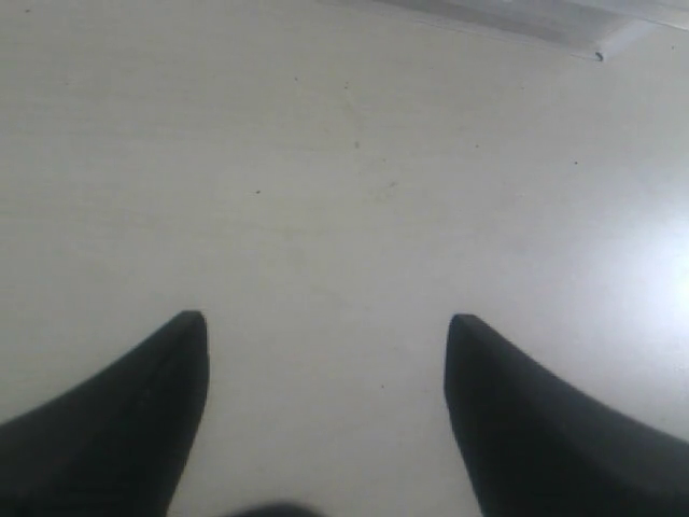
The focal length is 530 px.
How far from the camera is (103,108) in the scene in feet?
0.743

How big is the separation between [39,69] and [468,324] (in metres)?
0.204

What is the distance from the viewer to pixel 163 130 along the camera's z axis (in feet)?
0.771

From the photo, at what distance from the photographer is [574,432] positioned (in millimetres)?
71

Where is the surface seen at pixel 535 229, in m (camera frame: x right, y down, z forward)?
(0.118, -0.003, 0.326)

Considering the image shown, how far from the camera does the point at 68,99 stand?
0.221m

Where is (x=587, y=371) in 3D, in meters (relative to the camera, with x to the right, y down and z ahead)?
(0.140, 0.078, 0.306)

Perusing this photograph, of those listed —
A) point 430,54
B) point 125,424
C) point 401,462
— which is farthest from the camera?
point 430,54

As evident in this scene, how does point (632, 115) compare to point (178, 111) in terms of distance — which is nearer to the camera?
point (178, 111)

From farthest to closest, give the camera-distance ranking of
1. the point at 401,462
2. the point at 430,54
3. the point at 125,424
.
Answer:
the point at 430,54 > the point at 401,462 > the point at 125,424

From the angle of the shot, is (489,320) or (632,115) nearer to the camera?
(489,320)

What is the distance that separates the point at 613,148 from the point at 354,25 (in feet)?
0.721

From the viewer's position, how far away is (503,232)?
12.31 inches

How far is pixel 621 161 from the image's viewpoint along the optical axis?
0.398 metres

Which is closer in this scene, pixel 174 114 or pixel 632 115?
pixel 174 114

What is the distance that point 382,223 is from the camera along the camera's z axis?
0.898 ft

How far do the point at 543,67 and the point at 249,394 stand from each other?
316 millimetres

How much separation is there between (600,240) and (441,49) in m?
0.163

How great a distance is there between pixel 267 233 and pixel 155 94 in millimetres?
80

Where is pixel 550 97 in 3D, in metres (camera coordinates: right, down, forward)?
(0.149, -0.098, 0.382)

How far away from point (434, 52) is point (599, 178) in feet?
0.488

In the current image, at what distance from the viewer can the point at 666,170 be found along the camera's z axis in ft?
1.389

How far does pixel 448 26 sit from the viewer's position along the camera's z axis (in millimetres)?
354
